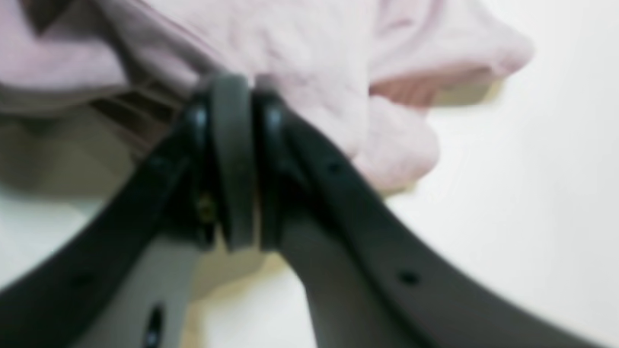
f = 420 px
point (578,241) observed depth = 227 millimeters
more distant: point (514,138) or point (23,39) = point (514,138)
depth offset point (473,14) relative to point (88,307) = 163 millimeters
distance camera to point (240,162) = 94 millimeters
distance camera to point (508,263) = 213 millimeters
point (508,263) distance from point (514,138) = 63 millimeters
